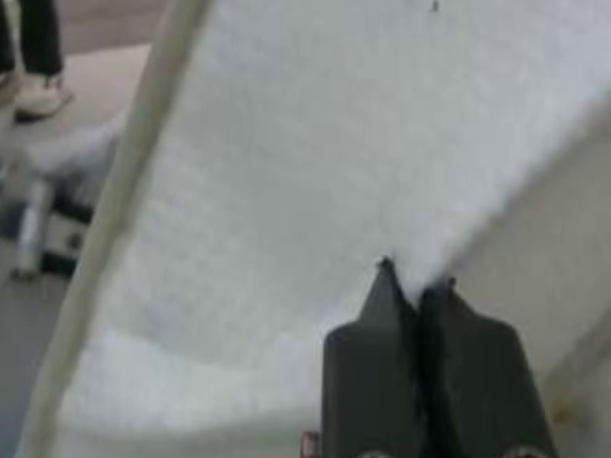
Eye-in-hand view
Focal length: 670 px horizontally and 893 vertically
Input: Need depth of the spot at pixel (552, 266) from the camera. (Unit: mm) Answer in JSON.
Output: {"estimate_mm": 151}
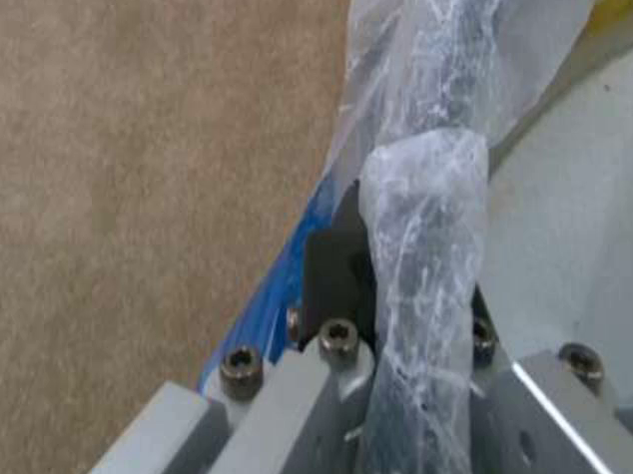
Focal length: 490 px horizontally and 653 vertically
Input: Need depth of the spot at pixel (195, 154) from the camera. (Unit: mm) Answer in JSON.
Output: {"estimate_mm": 524}
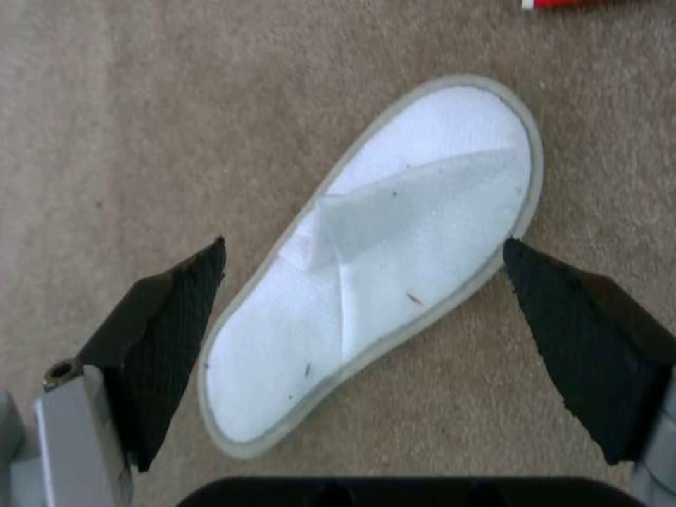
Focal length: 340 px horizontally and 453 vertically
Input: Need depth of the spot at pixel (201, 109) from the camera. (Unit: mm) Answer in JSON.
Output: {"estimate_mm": 292}
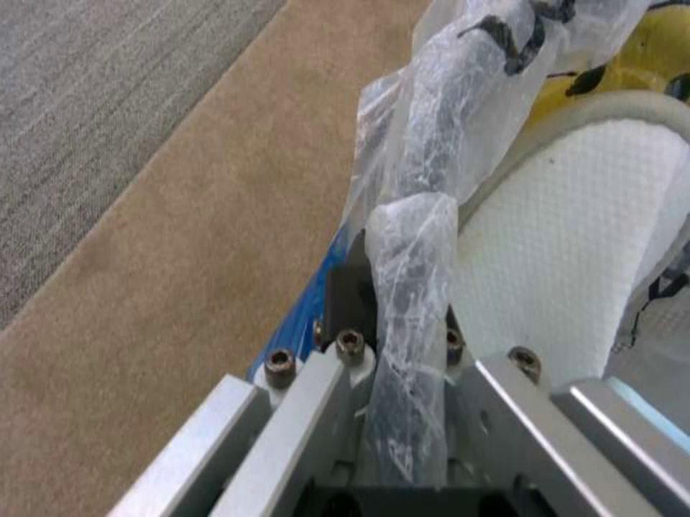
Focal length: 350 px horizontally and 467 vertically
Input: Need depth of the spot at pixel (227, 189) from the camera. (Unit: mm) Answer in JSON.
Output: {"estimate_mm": 491}
